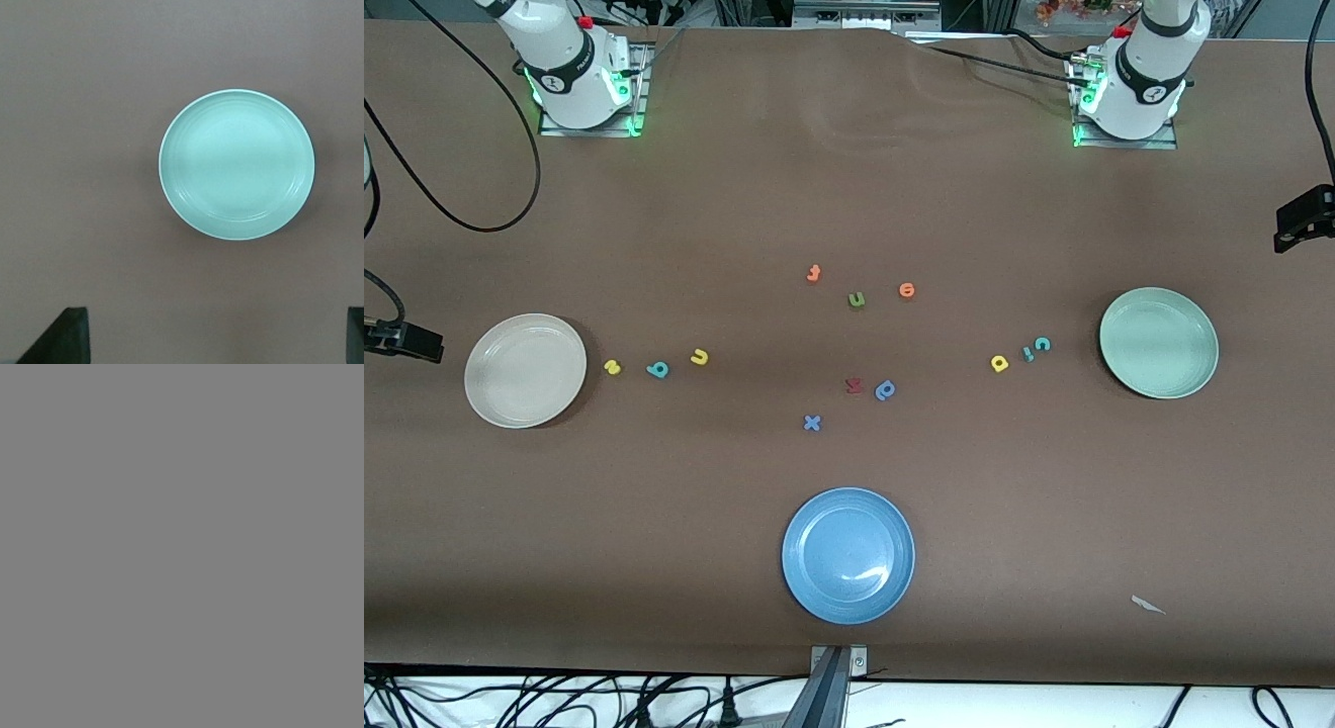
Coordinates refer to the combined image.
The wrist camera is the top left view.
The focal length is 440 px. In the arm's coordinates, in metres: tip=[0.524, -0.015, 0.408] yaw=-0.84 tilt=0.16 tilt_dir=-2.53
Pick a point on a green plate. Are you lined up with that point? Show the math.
Green plate: pixel (237, 166)
Where the gripper would land: (244, 122)
Gap right in the image ~ -0.011 m
Gap up in the image ~ -0.057 m
Image right, in the arm's axes = (cos(yaw), sin(yaw)) = (cos(-0.84), sin(-0.84)) = (0.667, -0.745)
Image up, in the arm's axes = (-sin(yaw), cos(yaw)) = (0.745, 0.667)
Move = gap right * image right + gap up * image up = -0.011 * (0.667, -0.745) + (-0.057) * (0.745, 0.667) = (-0.050, -0.030) m
Target = tip + move = (0.524, -0.015) + (-0.050, -0.030) = (0.474, -0.045) m
Length of the move = sqrt((-0.050)**2 + (-0.030)**2) = 0.058 m
Lined up (within 0.02 m)? 0.058 >= 0.02, so no
